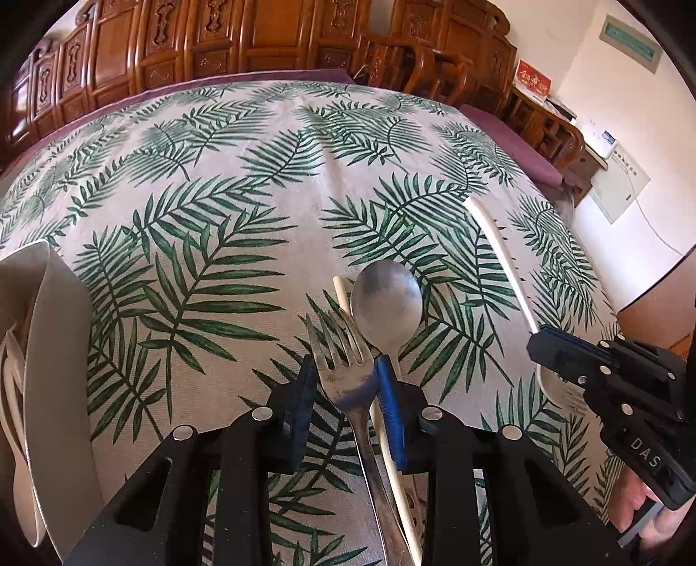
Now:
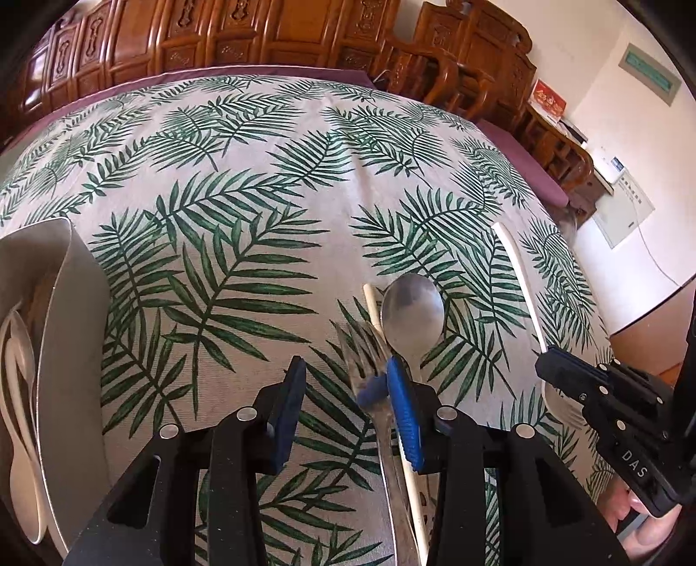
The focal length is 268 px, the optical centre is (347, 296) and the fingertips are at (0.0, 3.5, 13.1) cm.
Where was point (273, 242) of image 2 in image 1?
[240, 243]
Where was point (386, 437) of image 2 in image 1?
[365, 435]
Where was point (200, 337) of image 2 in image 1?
[172, 342]
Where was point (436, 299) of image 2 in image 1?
[411, 286]
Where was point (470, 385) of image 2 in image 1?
[459, 375]
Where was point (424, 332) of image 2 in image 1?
[400, 321]
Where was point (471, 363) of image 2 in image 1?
[458, 351]
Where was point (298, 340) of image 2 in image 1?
[266, 338]
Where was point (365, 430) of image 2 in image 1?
[340, 429]
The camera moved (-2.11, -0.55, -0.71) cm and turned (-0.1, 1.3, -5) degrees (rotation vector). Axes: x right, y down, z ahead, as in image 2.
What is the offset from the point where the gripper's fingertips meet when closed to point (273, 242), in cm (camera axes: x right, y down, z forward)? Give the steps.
Same point in image 1: (240, 243)
Lens distortion: too large to triangulate
Depth ~ 16.6 cm
Right of the camera ~ -4.8 cm
Down from the camera ~ -3.5 cm
Offset = (right, down, depth) - fingertips = (-4.8, -3.5, 16.6) - (0.0, 3.5, 13.1) = (-4.8, -7.0, 3.5) cm
Would closing now pinch that exact spot? no
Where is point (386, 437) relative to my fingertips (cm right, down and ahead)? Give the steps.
Same point in image 1: (365, 435)
Lens distortion: too large to triangulate
Depth ~ 12.5 cm
Right of the camera ~ 2.0 cm
Down from the camera ~ 7.3 cm
Offset = (right, down, depth) - fingertips = (2.0, 7.3, 12.5) - (0.0, 3.5, 13.1) = (2.0, 3.8, -0.6) cm
Would closing now pinch that exact spot? no
